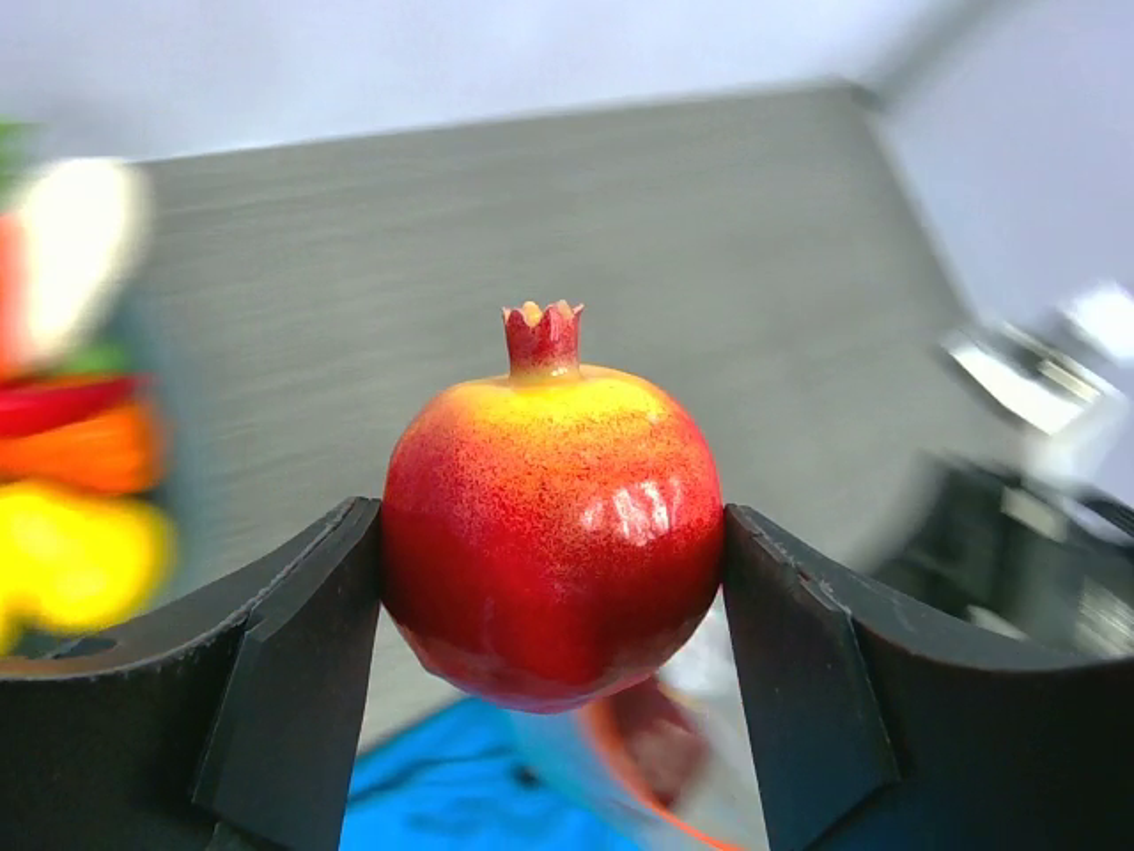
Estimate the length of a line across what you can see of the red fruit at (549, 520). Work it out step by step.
Physical size ~ 6.8 cm
Endpoints: (417, 653), (671, 399)
Size in pixels = sqrt((671 - 417)**2 + (653 - 399)**2) = 359 px
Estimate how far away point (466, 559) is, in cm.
11.6
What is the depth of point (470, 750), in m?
0.43
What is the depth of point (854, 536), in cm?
59.4
